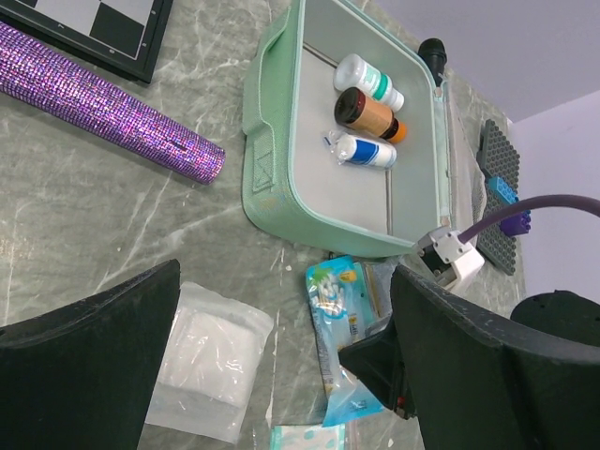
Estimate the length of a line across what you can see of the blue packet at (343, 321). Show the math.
Actual size ≈ 17.0 cm
Edge pixels: (336, 259), (355, 418)
Size in pixels = √((355 - 336)² + (418 - 259)²) = 160 px
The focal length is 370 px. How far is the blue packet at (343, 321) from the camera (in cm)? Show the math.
Depth = focal length · actual size / size in pixels = 370 · 17.0 / 160 = 39.3 cm
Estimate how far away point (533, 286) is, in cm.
75.6
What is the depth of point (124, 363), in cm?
10.2
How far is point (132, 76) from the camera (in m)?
0.301
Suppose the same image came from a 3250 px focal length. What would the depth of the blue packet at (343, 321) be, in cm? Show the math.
Depth = focal length · actual size / size in pixels = 3250 · 17.0 / 160 = 345.3 cm
